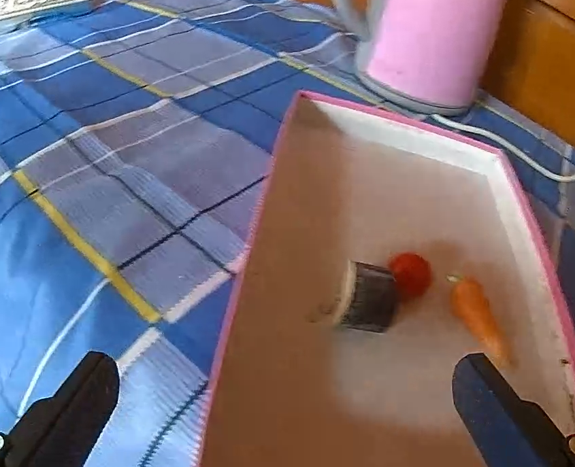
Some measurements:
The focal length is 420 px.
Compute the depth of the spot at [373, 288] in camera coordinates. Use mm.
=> 192
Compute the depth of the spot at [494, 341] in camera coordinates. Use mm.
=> 206
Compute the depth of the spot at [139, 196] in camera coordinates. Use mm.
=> 249
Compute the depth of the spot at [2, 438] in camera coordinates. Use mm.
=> 62
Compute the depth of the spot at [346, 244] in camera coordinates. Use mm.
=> 252
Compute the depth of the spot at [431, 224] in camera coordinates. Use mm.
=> 282
